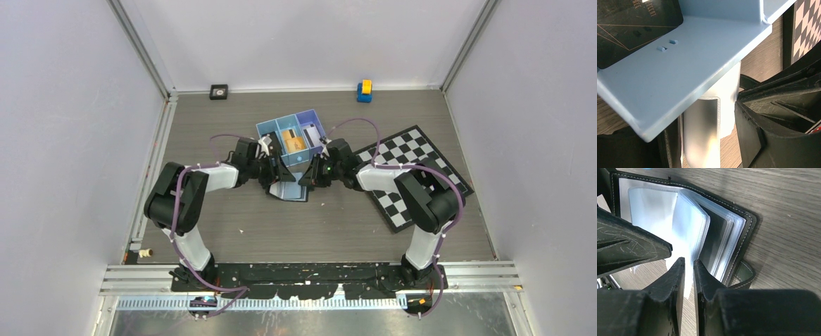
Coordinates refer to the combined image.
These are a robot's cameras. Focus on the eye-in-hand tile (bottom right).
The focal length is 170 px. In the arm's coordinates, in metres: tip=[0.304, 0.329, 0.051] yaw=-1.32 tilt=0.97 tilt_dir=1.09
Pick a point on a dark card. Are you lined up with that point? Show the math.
Dark card: at (717, 237)
Where the gripper would land, going straight down: (706, 254)
Gap right in the picture ≈ 0.013 m
Gap up in the picture ≈ 0.019 m
Picture right, in the arm's axes = (cos(yaw), sin(yaw)) = (cos(-1.32), sin(-1.32)) = (0.248, -0.969)
Picture up, in the arm's axes = (-sin(yaw), cos(yaw)) = (0.969, 0.248)
Move = gap right × picture right + gap up × picture up = 0.013 × (0.248, -0.969) + 0.019 × (0.969, 0.248) = (0.022, -0.008) m
Goal = tip + move = (0.304, 0.329) + (0.022, -0.008) = (0.326, 0.321) m
Distance to move = √(0.022² + (-0.008)²) = 0.023 m
Lined up (within 0.02 m)? 0.023 ≥ 0.02, so no
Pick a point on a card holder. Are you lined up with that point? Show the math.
Card holder: at (745, 225)
Where the gripper would land, going straight down: (706, 254)
Gap right in the picture ≈ 0.035 m
Gap up in the picture ≈ 0.032 m
Picture right, in the arm's axes = (cos(yaw), sin(yaw)) = (cos(-1.32), sin(-1.32)) = (0.248, -0.969)
Picture up, in the arm's axes = (-sin(yaw), cos(yaw)) = (0.969, 0.248)
Move = gap right × picture right + gap up × picture up = 0.035 × (0.248, -0.969) + 0.032 × (0.969, 0.248) = (0.040, -0.026) m
Goal = tip + move = (0.304, 0.329) + (0.040, -0.026) = (0.344, 0.303) m
Distance to move = √(0.040² + (-0.026)²) = 0.048 m
Lined up (within 0.02 m)? 0.048 ≥ 0.02, so no
